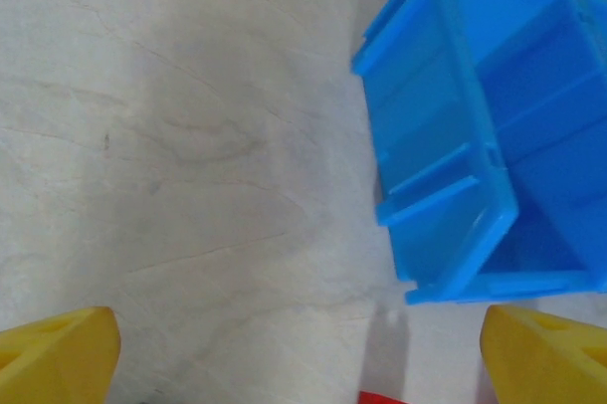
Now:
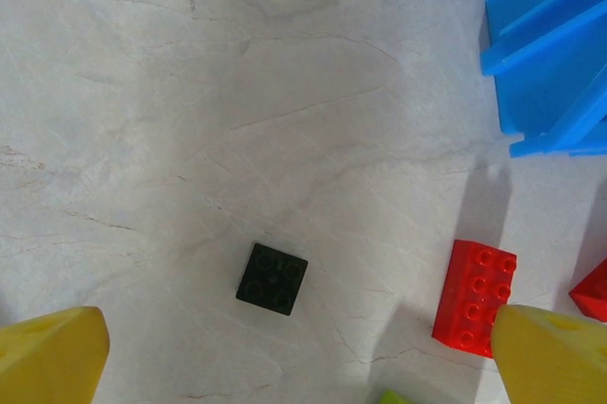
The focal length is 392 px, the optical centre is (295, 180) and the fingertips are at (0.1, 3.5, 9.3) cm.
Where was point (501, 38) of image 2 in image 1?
[391, 195]
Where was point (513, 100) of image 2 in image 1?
[406, 250]
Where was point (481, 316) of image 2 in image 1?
out of view
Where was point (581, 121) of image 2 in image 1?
[461, 275]
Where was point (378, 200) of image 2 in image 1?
[282, 349]
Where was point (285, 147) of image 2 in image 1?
[187, 292]
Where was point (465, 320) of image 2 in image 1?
out of view
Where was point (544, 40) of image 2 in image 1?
[425, 201]
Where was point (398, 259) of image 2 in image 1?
out of view
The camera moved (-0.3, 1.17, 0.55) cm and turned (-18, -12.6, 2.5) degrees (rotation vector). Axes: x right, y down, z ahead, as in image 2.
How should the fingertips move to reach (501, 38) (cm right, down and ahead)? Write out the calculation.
Same point in image 1: (391, 195)
Lens distortion: small, but there's too little parallax to triangulate reliably
Depth ≈ 24.1 cm
Right of the camera ≈ 12.8 cm
Down from the camera ≈ -8.8 cm
From the fingertips = (right, down, depth) - fingertips = (12.8, -8.8, 24.1) - (0.1, 3.5, 9.3) = (12.7, -12.3, 14.8) cm
If I closed now, would that point be between the fingertips? no
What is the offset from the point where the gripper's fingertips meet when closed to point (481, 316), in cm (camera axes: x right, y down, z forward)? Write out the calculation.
Same point in image 1: out of view, so can't triangulate
Depth ≈ 22.5 cm
Right of the camera ≈ 10.8 cm
Down from the camera ≈ 7.9 cm
From the fingertips = (right, down, depth) - fingertips = (10.8, 7.9, 22.5) - (0.1, 3.5, 9.3) = (10.7, 4.4, 13.2) cm
If I closed now, would that point be between the fingertips? no
